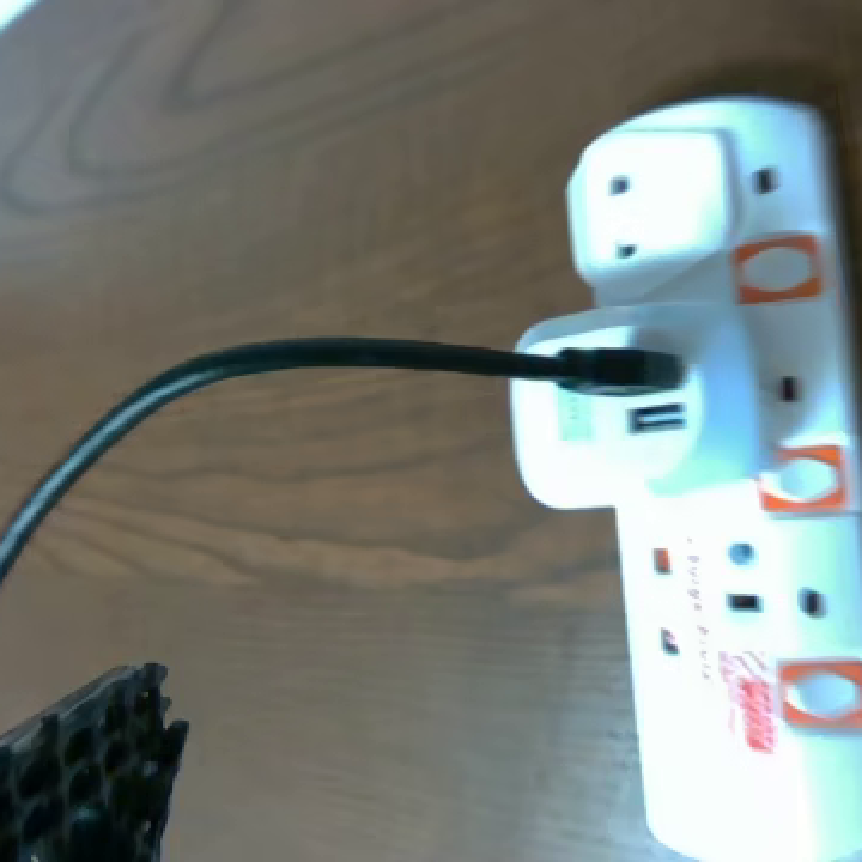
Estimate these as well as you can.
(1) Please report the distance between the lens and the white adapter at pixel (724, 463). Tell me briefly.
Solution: The white adapter at pixel (724, 463) lies at roughly 17.9 centimeters from the camera.
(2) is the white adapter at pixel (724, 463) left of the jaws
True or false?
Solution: False
